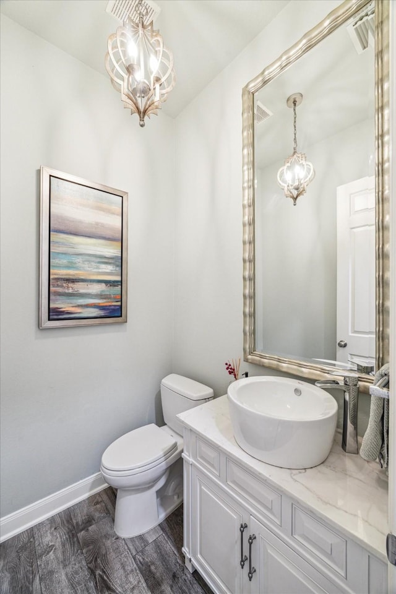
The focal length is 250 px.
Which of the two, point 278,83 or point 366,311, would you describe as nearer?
point 366,311

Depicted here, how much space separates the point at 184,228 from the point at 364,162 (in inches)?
49.2

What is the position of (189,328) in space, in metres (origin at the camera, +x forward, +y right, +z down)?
(1.94, -0.07, 0.24)

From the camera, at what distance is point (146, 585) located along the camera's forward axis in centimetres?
114

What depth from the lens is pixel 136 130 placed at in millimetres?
1861

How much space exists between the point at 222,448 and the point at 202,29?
215cm

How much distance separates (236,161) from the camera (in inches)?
61.2

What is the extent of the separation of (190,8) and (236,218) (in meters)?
1.09

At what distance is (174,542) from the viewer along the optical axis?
1341 millimetres

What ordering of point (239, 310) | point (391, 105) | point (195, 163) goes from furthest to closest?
point (195, 163), point (239, 310), point (391, 105)

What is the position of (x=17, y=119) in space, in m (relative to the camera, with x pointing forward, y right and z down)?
(1.38, -1.00, -0.98)

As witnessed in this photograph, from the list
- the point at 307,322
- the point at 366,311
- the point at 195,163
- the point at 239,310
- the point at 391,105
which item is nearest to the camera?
the point at 391,105

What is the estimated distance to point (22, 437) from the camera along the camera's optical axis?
55.6 inches

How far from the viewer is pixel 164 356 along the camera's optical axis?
205cm

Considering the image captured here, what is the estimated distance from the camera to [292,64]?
1256 millimetres

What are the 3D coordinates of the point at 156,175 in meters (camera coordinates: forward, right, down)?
(1.99, -0.33, -0.97)

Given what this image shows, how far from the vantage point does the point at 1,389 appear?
52.9 inches

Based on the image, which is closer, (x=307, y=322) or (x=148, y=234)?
(x=307, y=322)

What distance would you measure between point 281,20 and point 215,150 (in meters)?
0.69

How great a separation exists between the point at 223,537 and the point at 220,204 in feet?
5.66

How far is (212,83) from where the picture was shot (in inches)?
68.0

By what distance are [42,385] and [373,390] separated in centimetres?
163

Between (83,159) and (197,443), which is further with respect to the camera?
(83,159)
